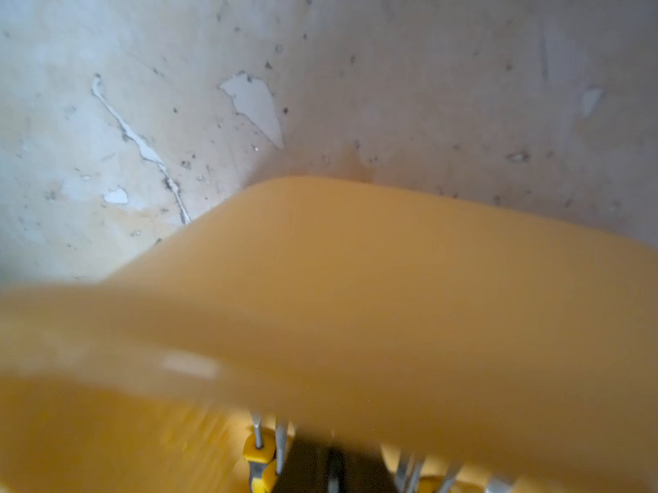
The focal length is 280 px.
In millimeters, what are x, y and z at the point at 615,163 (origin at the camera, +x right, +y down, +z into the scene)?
(68, -18, 66)

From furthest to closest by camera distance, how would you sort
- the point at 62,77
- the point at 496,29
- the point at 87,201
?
1. the point at 87,201
2. the point at 62,77
3. the point at 496,29

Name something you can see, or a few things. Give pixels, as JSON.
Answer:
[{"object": "storage box", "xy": [345, 278]}]

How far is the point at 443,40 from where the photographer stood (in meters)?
0.060

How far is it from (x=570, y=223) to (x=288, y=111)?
3.17 inches

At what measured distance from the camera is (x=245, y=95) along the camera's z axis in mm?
73

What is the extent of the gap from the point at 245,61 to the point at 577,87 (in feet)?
0.251

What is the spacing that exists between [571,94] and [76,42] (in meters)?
0.125

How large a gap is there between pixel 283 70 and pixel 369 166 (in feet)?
0.103

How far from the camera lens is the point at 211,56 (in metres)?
0.069

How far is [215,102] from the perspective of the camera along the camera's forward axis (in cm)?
7.5

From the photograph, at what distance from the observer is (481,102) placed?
0.065 m

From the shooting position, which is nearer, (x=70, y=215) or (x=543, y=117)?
(x=543, y=117)

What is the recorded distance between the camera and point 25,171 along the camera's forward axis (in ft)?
0.324

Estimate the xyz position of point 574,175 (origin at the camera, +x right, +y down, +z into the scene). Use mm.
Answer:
(61, -16, 69)

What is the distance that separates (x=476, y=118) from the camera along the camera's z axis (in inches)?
2.61

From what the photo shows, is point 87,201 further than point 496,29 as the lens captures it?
Yes

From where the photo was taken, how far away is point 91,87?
7.9cm
